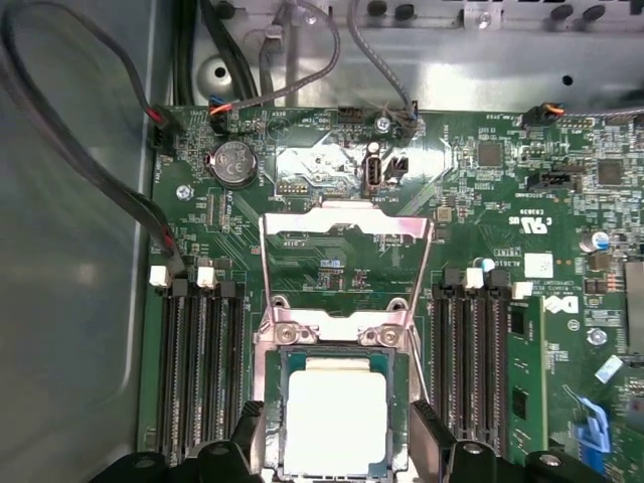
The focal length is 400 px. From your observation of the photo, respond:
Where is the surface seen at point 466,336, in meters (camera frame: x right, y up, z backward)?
(0.065, -0.041, -0.180)

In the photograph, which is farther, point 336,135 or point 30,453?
point 336,135

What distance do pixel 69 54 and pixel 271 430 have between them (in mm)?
167

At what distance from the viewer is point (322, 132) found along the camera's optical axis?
19.4 cm

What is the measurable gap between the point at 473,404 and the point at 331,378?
65 mm

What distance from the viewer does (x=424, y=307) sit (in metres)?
0.184

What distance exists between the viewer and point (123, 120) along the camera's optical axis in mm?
169

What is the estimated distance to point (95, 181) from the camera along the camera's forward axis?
11.9cm

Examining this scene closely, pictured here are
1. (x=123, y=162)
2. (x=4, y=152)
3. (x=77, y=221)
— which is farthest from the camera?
(x=123, y=162)

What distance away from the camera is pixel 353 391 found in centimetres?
17.4

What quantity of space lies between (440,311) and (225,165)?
0.120m

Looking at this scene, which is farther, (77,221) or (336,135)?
(336,135)

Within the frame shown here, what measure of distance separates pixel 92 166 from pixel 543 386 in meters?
0.175

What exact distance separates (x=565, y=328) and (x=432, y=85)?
13.8cm

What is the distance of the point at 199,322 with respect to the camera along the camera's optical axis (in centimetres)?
18.2

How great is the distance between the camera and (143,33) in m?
0.184

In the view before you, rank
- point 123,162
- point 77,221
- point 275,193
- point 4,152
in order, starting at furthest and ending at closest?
1. point 275,193
2. point 123,162
3. point 77,221
4. point 4,152

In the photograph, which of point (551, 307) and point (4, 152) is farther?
point (551, 307)

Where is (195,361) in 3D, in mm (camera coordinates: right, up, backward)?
(-58, -53, -181)

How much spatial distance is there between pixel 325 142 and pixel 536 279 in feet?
0.394

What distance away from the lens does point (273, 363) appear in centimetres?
18.2

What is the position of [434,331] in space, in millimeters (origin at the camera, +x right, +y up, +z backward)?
(51, -39, -182)

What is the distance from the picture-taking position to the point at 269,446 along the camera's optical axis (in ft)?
0.577
